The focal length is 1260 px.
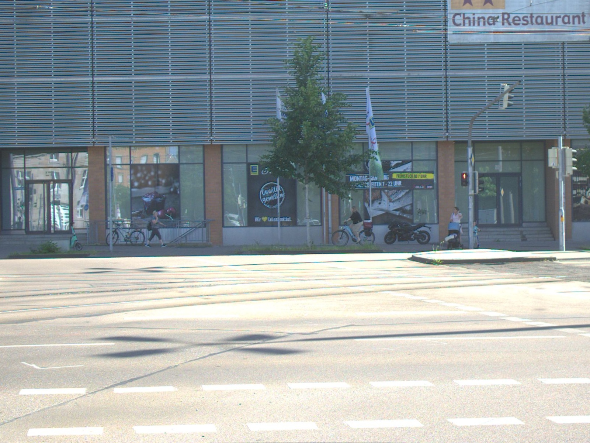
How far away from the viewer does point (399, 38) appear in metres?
57.4

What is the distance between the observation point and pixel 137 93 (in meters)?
57.6

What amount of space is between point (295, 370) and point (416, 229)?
4494 centimetres

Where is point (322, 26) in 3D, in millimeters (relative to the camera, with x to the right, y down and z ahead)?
(1244, -8815, 57416)

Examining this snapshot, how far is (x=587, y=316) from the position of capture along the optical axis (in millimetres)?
16036

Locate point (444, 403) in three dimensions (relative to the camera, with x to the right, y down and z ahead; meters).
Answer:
(1.11, 1.34, 9.38)

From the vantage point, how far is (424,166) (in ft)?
190

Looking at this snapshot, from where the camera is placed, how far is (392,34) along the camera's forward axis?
189 ft

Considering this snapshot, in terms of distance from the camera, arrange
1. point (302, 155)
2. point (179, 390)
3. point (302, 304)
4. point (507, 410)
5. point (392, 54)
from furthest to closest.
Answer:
point (392, 54), point (302, 155), point (302, 304), point (179, 390), point (507, 410)

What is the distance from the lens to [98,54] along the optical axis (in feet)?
190

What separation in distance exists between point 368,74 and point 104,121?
481 inches

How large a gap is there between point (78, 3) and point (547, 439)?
52243 millimetres

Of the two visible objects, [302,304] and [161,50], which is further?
[161,50]

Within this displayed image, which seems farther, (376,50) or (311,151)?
(376,50)

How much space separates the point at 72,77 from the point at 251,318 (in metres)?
43.4

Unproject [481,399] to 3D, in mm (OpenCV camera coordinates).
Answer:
(1412, 1343, 9565)

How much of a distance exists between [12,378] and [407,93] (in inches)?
1884

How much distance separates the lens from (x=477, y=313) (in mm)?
16446

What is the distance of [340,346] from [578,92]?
46508 millimetres

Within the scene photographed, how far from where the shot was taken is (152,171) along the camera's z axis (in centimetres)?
5829

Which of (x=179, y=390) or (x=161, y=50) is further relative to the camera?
(x=161, y=50)

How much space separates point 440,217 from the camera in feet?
190

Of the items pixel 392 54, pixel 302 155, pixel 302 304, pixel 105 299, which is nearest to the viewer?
pixel 302 304
